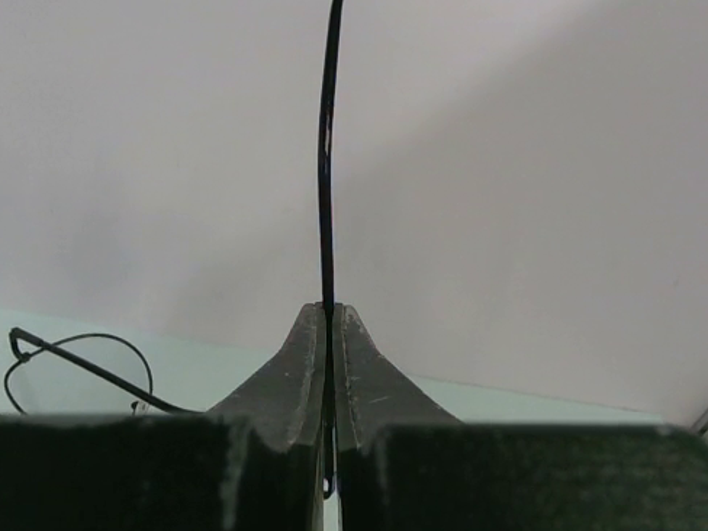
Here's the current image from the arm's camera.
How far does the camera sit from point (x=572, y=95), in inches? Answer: It's roughly 20 in from the lens.
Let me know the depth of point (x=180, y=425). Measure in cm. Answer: 3 cm, roughly.
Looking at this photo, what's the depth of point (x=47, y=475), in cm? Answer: Around 3 cm.
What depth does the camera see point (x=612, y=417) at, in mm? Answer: 742 mm, roughly.
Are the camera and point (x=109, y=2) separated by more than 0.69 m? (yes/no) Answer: no
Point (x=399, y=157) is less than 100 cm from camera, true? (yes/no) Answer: yes
